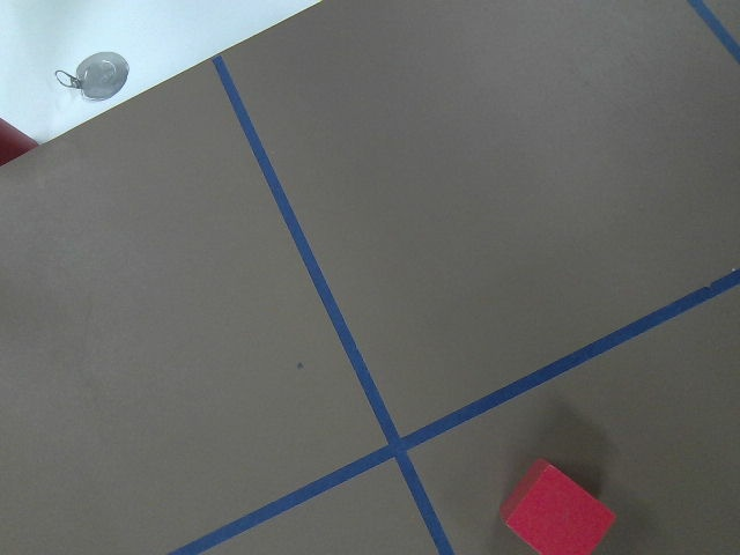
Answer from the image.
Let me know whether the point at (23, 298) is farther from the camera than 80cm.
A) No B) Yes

A

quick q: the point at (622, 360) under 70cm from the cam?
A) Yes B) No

A

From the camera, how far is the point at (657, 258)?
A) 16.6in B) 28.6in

A

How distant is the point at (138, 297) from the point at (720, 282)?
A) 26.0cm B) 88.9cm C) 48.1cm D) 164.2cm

C

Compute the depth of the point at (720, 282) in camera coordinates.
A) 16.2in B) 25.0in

A

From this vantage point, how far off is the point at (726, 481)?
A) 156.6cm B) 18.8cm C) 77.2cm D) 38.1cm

D

